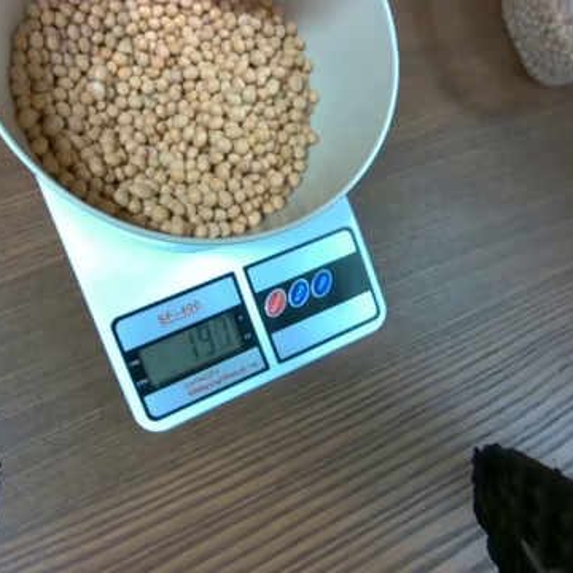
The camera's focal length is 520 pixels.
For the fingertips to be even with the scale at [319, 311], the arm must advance 179 mm.
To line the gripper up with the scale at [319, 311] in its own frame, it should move 39 mm right and 65 mm down.
